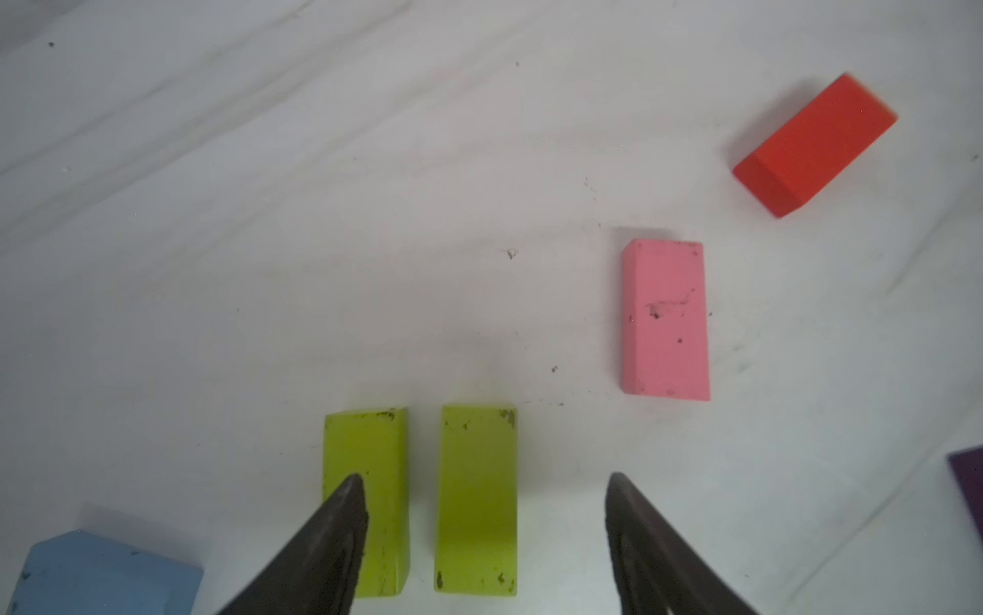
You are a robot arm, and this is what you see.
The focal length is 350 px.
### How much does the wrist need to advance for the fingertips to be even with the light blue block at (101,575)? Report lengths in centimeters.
approx. 1.2 centimeters

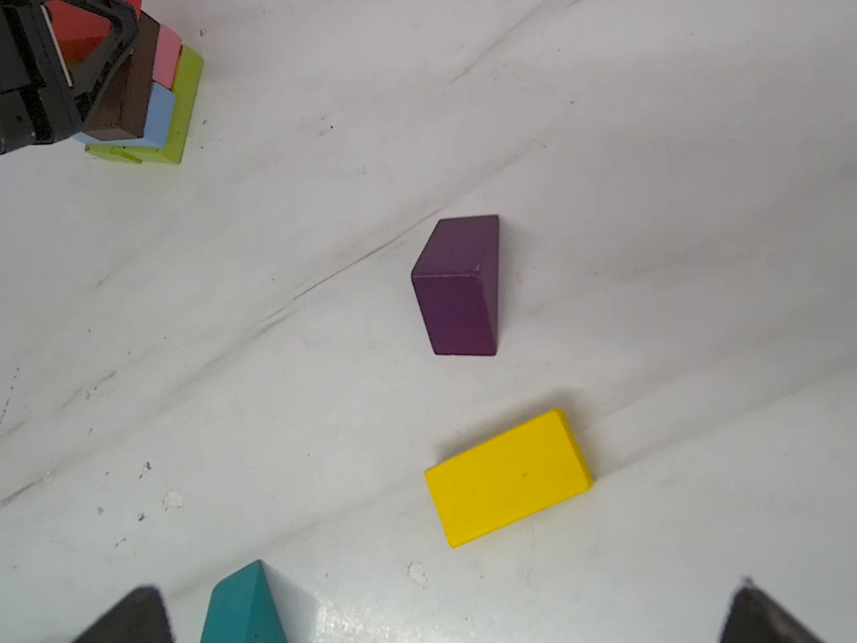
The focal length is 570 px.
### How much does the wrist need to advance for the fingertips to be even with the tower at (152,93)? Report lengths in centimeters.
approx. 25.2 centimeters

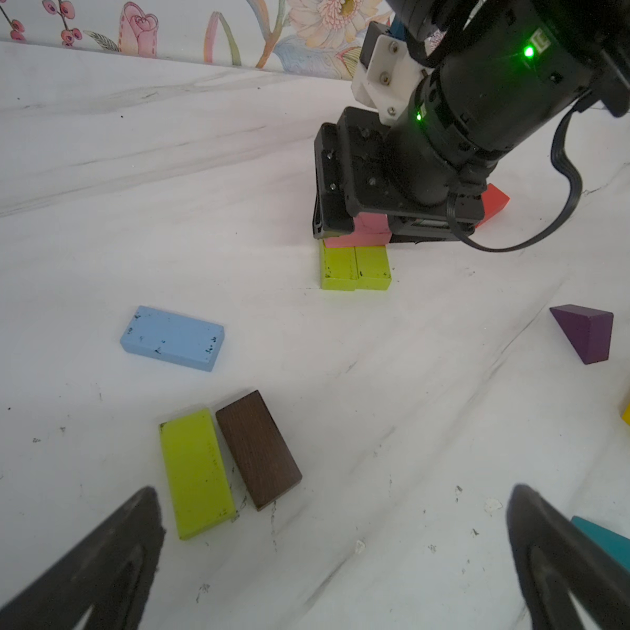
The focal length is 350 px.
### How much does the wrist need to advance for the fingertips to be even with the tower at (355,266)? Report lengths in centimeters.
approx. 22.7 centimeters

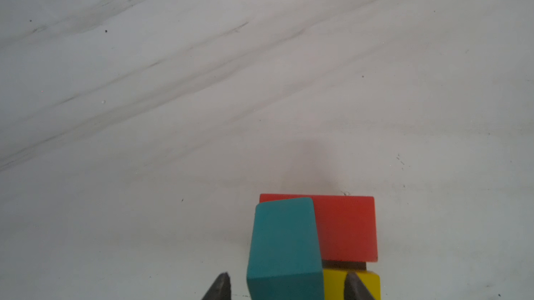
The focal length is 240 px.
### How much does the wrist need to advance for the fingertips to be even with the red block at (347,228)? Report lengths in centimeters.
approx. 3.0 centimeters

